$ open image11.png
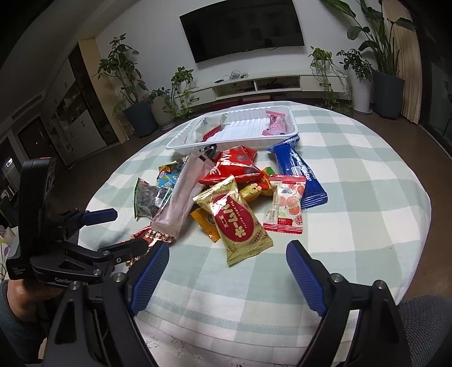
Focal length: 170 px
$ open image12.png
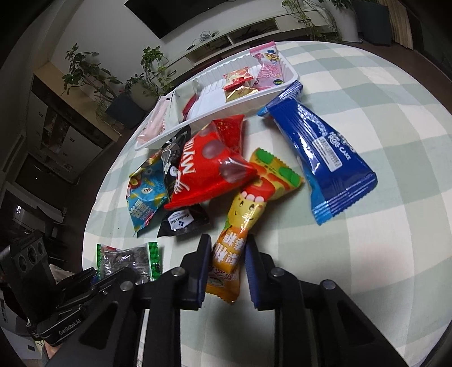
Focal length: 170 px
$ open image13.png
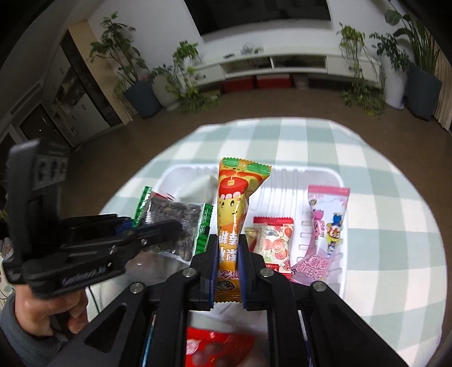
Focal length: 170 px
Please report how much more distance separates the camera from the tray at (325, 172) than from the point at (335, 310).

5.7 in

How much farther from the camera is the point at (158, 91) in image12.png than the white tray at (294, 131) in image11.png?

55.7 in

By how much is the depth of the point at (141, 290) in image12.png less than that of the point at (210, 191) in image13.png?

6.9 in

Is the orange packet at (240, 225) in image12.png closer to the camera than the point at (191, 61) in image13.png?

Yes

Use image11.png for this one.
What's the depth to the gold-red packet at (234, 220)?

6.6 in

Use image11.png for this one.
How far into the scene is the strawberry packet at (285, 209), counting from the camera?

7.2 in

